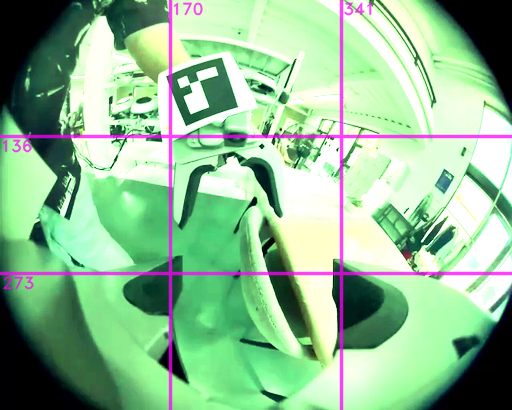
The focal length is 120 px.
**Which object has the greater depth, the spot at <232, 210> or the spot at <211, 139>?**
Between the spot at <232, 210> and the spot at <211, 139>, the one lying at greater depth is the spot at <232, 210>.

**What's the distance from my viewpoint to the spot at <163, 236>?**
Along the camera's viewing axis, the spot at <163, 236> is 89.2 cm out.

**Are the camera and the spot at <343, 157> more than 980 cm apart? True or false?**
False

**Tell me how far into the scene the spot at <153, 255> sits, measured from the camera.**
The image puts the spot at <153, 255> at a depth of 73.9 cm.

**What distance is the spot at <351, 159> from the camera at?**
In this image, the depth of the spot at <351, 159> is roughly 368.7 cm.

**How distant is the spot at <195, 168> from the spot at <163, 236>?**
The distance of the spot at <163, 236> from the spot at <195, 168> is about 111.0 cm.

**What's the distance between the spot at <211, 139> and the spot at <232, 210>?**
The estimated distance from the spot at <232, 210> to the spot at <211, 139> is 136.0 cm.

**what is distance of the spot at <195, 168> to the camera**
Looking through the camera, the spot at <195, 168> is about 13.8 cm away.

